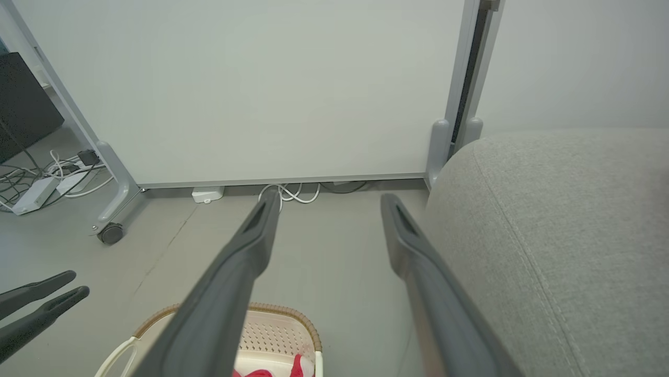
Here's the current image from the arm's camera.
The distance from the camera to the point at (68, 160) is 1110 mm.
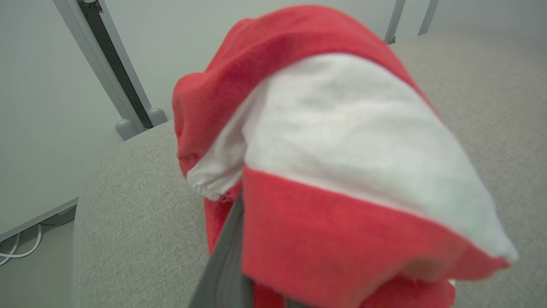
The distance from the camera to the point at (182, 281) is 151 mm.
